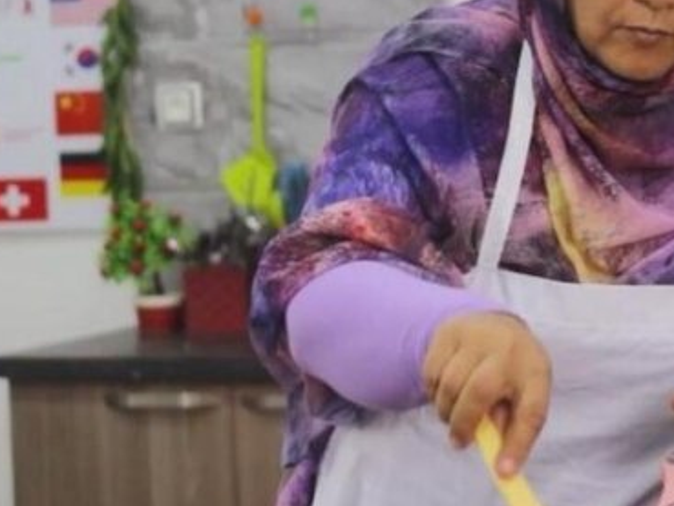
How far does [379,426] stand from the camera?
79.3 inches

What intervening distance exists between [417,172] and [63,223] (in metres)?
2.77

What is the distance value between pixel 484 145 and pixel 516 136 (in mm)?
28

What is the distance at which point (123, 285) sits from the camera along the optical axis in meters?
4.65

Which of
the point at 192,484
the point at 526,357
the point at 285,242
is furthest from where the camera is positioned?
the point at 192,484

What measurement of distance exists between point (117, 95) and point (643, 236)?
271 cm

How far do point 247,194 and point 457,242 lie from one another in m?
2.53

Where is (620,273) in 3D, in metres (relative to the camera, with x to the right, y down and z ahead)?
(0.24, 0.02, 2.00)

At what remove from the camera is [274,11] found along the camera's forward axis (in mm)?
4540

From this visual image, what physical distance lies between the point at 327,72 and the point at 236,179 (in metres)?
0.27

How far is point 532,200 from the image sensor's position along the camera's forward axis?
201cm

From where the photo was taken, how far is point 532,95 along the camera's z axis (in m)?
2.01

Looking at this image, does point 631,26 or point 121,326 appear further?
point 121,326

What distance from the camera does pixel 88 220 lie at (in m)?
4.67

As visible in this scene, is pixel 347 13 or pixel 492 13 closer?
pixel 492 13

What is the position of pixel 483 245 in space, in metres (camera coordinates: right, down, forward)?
(0.12, -0.01, 2.00)

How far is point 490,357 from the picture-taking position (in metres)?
1.63

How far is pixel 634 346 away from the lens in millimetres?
1967

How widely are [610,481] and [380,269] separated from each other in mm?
290

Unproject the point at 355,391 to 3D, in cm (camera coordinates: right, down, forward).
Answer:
(1, 11, 186)

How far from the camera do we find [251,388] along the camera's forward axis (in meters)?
4.06

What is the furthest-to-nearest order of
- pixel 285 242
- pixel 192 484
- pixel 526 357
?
pixel 192 484, pixel 285 242, pixel 526 357
